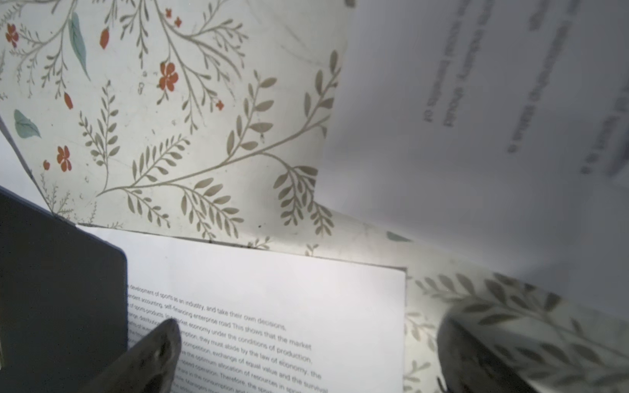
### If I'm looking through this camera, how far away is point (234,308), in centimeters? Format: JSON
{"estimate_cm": 13.5}

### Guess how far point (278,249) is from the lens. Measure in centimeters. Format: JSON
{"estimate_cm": 11.7}

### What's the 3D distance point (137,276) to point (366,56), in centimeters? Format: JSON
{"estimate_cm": 17.4}

